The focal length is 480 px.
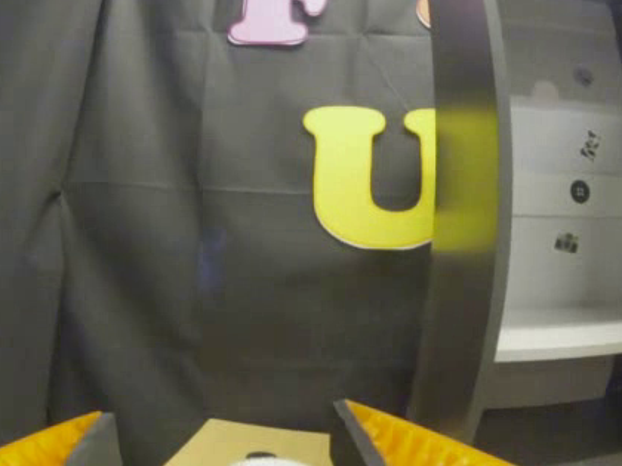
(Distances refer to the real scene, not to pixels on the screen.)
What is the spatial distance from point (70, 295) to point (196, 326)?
31.4cm

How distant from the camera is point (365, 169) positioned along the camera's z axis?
1.00 metres

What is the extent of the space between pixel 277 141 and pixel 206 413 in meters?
0.73

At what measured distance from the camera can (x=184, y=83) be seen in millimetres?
1068

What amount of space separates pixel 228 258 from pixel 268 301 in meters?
0.14

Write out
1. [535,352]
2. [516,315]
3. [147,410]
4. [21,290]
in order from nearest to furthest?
[535,352]
[516,315]
[21,290]
[147,410]

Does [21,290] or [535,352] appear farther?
[21,290]

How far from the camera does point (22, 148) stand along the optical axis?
0.87m

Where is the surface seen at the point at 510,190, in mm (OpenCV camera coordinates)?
(217, -46, 479)

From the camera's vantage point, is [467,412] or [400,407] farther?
[400,407]

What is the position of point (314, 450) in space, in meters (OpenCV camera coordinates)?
(0.028, 0.504, 0.876)

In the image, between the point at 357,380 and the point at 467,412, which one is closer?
the point at 467,412

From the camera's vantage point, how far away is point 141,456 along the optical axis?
3.374ft

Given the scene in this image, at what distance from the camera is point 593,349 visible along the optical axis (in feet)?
1.58

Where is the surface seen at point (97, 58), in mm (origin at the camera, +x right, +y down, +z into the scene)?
(-553, -518, 1068)

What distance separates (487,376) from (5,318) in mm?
898

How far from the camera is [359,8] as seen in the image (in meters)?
1.10

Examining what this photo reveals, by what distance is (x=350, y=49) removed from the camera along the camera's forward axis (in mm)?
1077

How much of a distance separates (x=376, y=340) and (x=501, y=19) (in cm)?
78.7

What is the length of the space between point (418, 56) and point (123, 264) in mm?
897

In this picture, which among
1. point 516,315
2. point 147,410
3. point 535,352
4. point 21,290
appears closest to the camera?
point 535,352

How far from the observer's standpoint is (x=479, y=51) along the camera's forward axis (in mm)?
527

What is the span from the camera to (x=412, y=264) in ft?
3.23
